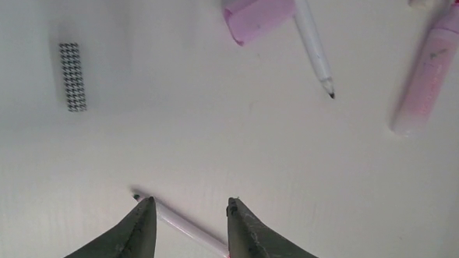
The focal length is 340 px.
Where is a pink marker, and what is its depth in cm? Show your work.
Position in the image: (444, 37)
Edges: (419, 62), (447, 73)
Span in pixels = √((447 - 419)² + (73 - 62)²) = 30 px
Physical span ≈ 2.2 cm
Distance from the camera = focal length · physical span / span in pixels = 340 · 2.2 / 30 = 24.9 cm
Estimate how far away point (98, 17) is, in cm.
17.6
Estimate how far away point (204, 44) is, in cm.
19.7
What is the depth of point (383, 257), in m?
0.302
